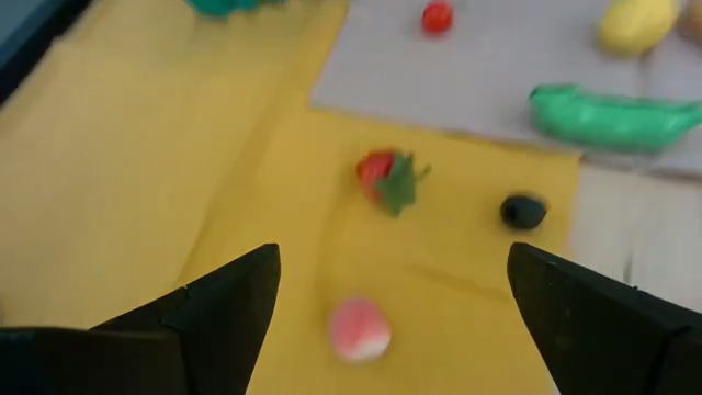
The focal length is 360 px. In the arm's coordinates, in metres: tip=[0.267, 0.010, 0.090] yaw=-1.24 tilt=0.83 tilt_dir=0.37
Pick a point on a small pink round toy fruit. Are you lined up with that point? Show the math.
Small pink round toy fruit: at (359, 329)
Going straight down, the gripper lands at: (382, 313)
Gap right in the picture ~ -0.012 m
Gap up in the picture ~ -0.010 m
Picture right, in the arm's axes = (cos(yaw), sin(yaw)) = (cos(-1.24), sin(-1.24)) = (0.325, -0.946)
Picture up, in the arm's axes = (-sin(yaw), cos(yaw)) = (0.946, 0.325)
Move = gap right * picture right + gap up * picture up = -0.012 * (0.325, -0.946) + (-0.010) * (0.946, 0.325) = (-0.013, 0.008) m
New position = tip + move = (0.267, 0.010) + (-0.013, 0.008) = (0.254, 0.018) m
Distance to move = sqrt((-0.013)**2 + 0.008**2) = 0.015 m
Lined up (within 0.02 m)? 0.015 < 0.02, so yes
